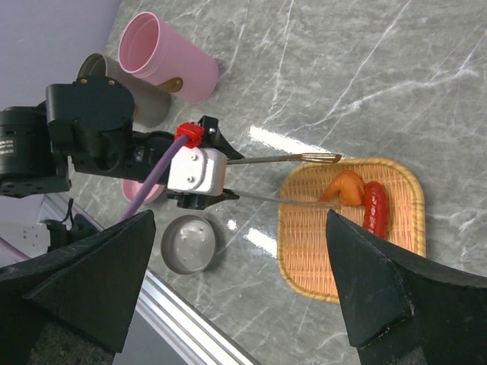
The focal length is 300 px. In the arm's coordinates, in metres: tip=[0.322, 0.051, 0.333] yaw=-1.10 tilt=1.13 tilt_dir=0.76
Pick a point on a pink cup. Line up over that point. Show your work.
Pink cup: pixel (154, 53)
Where the gripper would land: (366, 227)
Offset right in the picture ~ -0.274 m
Offset up in the picture ~ 0.272 m
Picture right, in the arm's axes = (cos(yaw), sin(yaw)) = (cos(-1.10), sin(-1.10)) = (0.454, -0.891)
Picture up, in the arm's axes = (-sin(yaw), cos(yaw)) = (0.891, 0.454)
Move = offset right * picture right + offset up * picture up = -0.274 * (0.454, -0.891) + 0.272 * (0.891, 0.454) = (0.118, 0.368) m
Target = tip + move = (0.322, 0.051) + (0.118, 0.368) = (0.440, 0.419) m
Distance to move = sqrt(0.118**2 + 0.368**2) = 0.386 m
Lined up before moving (within 0.02 m)? 0.386 >= 0.02, so no
